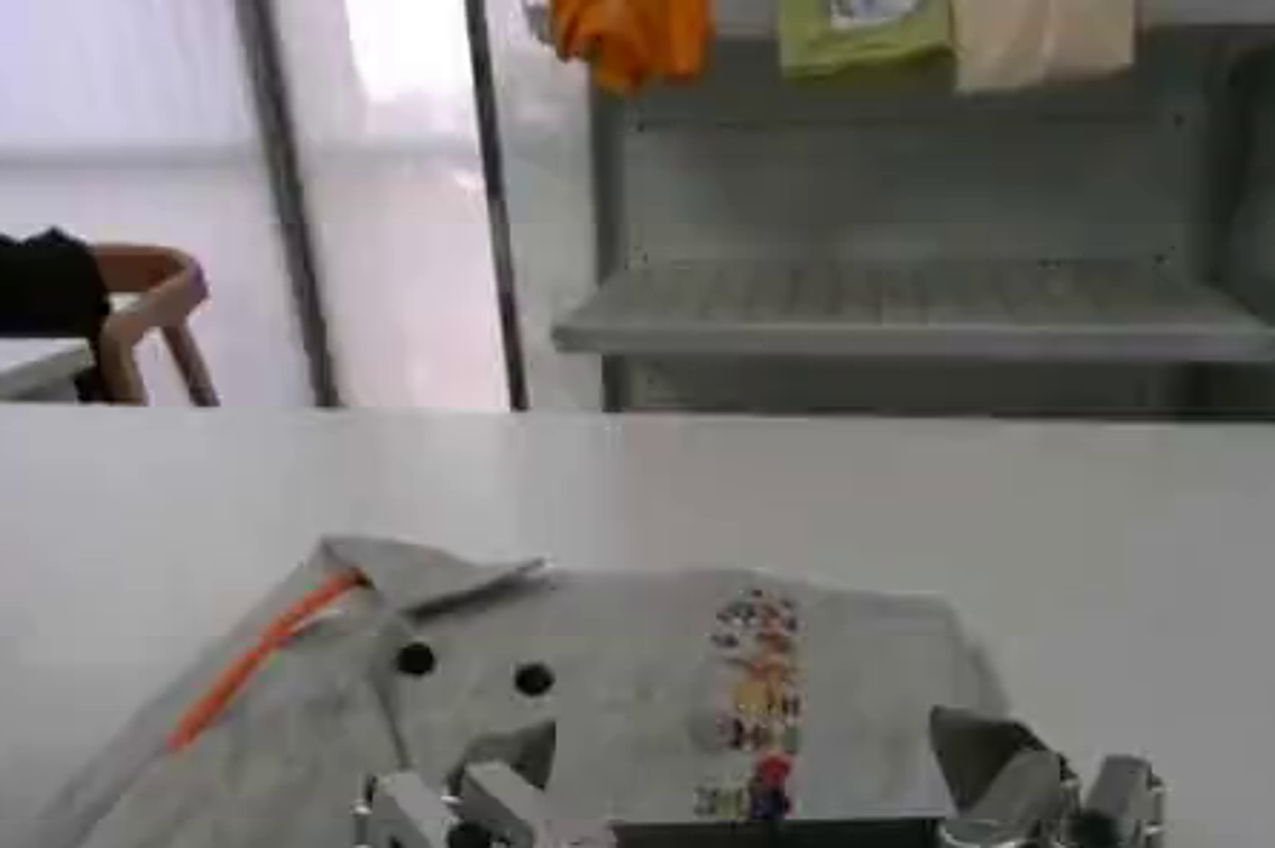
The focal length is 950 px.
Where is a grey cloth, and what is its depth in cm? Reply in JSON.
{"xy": [720, 668], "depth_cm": 37.7}
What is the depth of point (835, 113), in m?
1.425
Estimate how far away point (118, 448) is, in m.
0.647
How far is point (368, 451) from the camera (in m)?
0.626
